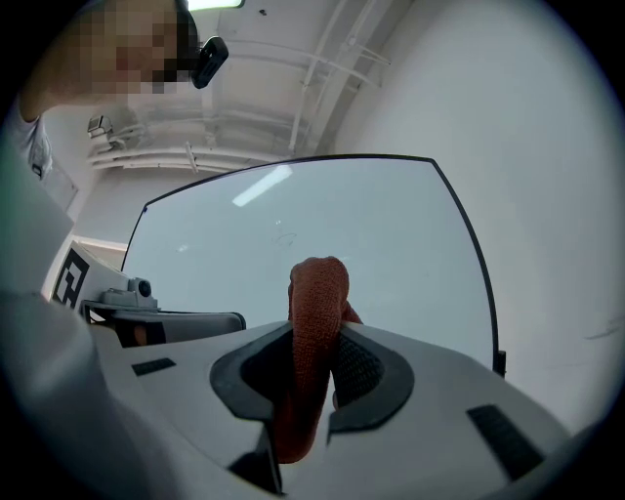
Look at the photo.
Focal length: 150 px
Taking depth into account, the surface at (200,251) and the surface at (305,162) are 14.3 inches apart.
In the real scene, the surface at (188,157) and the surface at (280,326) are separated by 81.3 inches, point to point.
From where the picture was taken, the surface at (213,282) is about 10.7 inches away.
Comparing how far the surface at (256,161) and the surface at (280,326) are from the camera, the farther is the surface at (256,161).
The camera sees the surface at (305,162) at a depth of 15.1 inches.
From the lens, the surface at (188,157) is about 46.5 inches away.
